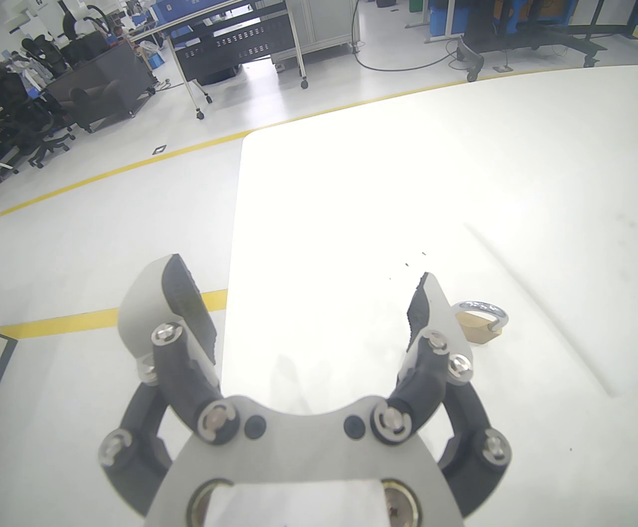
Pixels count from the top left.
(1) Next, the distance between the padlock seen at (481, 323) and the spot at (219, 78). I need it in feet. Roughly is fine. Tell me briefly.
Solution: approx 12 feet
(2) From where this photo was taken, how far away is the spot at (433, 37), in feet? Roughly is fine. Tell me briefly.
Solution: About 7 feet.
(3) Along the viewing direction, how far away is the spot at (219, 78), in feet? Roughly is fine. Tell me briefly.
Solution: Somewhere near 9 feet.
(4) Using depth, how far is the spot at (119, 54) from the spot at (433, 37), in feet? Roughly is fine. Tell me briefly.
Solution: It comes to 12 feet.
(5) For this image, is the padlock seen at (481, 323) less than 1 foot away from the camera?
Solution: Yes.
